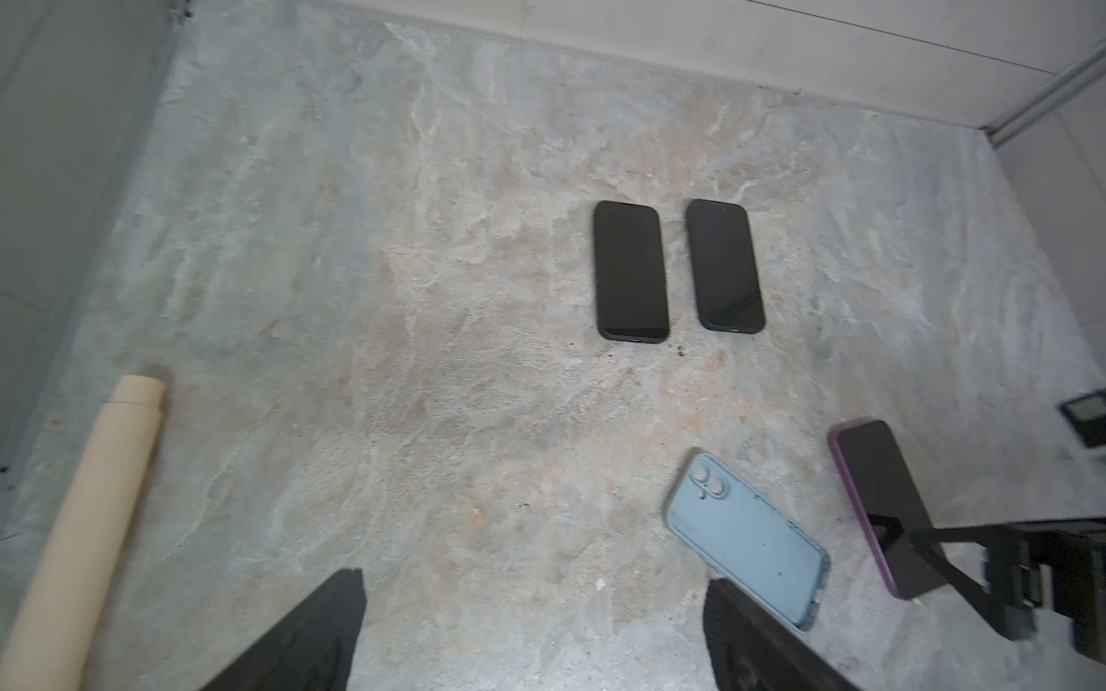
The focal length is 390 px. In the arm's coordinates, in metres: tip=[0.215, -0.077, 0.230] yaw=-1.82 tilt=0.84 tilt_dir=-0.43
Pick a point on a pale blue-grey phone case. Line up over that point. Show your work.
Pale blue-grey phone case: pixel (720, 516)
Spot straight below the gripper: (473, 546)
Error right in the image ≈ 0.218 m
Error up in the image ≈ 0.019 m
Image right, in the arm's axes = (cos(yaw), sin(yaw)) = (cos(-1.82), sin(-1.82)) = (-0.247, -0.969)
Image up, in the arm's axes = (-sin(yaw), cos(yaw)) = (0.969, -0.247)
Move = error right * image right + error up * image up = 0.218 * (-0.247, -0.969) + 0.019 * (0.969, -0.247) = (-0.035, -0.216) m
Goal = tip + move = (0.215, -0.077) + (-0.035, -0.216) = (0.180, -0.293) m
Distance to move = sqrt((-0.035)^2 + (-0.216)^2) = 0.219 m
Lined up before the move (within 0.02 m)? 0.219 >= 0.02, so no
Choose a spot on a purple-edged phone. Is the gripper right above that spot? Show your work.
Purple-edged phone: pixel (893, 514)
Spot straight below the gripper: (473, 546)
Error right in the image ≈ 0.396 m
Error up in the image ≈ 0.020 m
Image right, in the arm's axes = (cos(yaw), sin(yaw)) = (cos(-1.82), sin(-1.82)) = (-0.247, -0.969)
Image up, in the arm's axes = (-sin(yaw), cos(yaw)) = (0.969, -0.247)
Move = error right * image right + error up * image up = 0.396 * (-0.247, -0.969) + 0.020 * (0.969, -0.247) = (-0.078, -0.389) m
Goal = tip + move = (0.215, -0.077) + (-0.078, -0.389) = (0.137, -0.466) m
Distance to move = sqrt((-0.078)^2 + (-0.389)^2) = 0.397 m
Lined up (within 0.02 m)? 0.397 >= 0.02, so no
